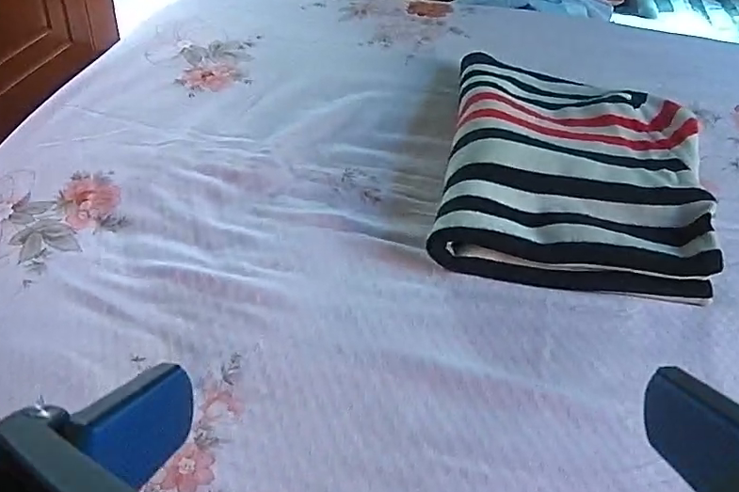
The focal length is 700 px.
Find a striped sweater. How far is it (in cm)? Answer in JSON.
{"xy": [570, 184], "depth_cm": 54.8}
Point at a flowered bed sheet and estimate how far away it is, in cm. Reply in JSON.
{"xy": [220, 201], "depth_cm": 58.7}
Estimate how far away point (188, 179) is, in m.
0.61
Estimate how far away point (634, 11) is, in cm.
171.9
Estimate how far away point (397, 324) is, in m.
0.48
